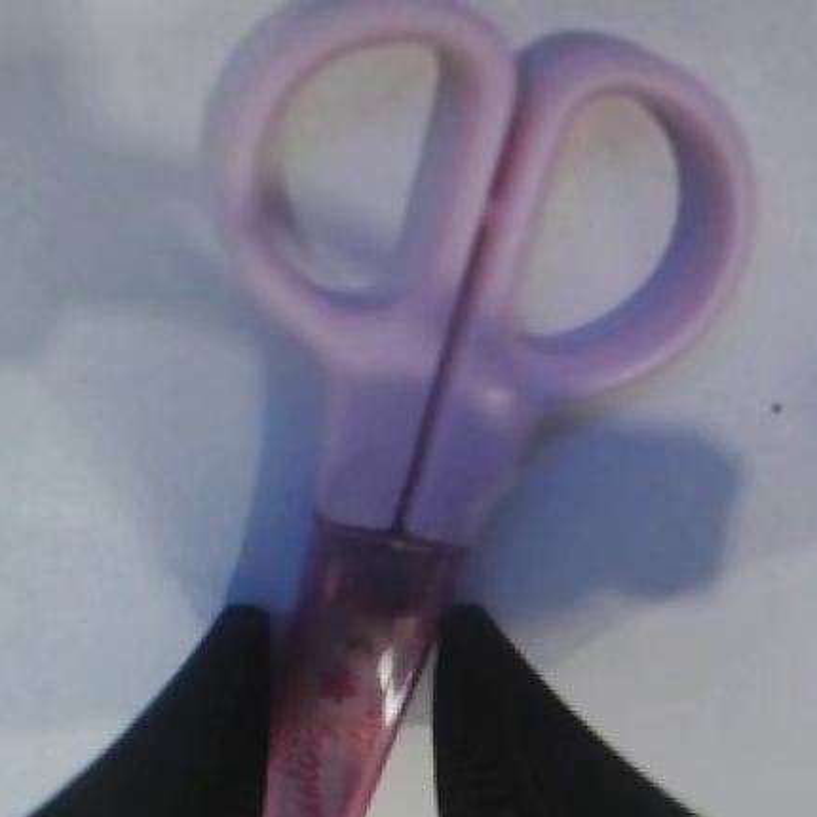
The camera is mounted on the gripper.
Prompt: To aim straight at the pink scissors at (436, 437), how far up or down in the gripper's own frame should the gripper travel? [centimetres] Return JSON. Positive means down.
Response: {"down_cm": -3.7}

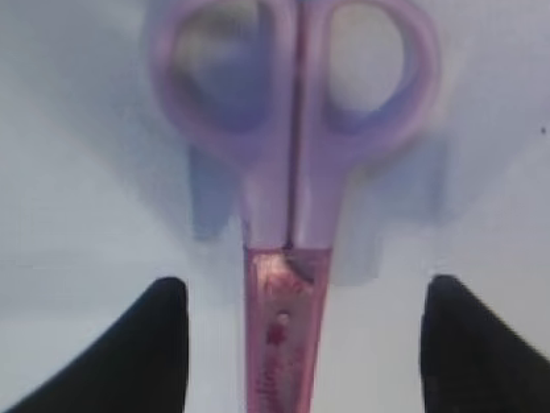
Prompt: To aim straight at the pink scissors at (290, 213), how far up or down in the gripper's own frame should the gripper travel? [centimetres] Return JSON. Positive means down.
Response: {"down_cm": -1.6}

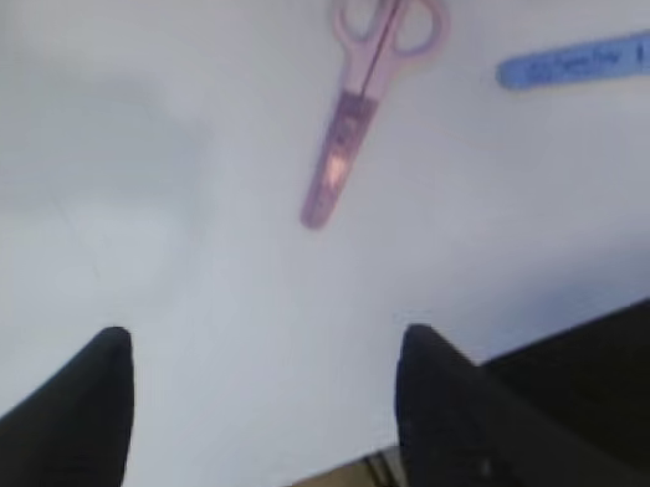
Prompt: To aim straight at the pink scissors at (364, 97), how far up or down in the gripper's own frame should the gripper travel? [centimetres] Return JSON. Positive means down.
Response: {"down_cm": -2.1}

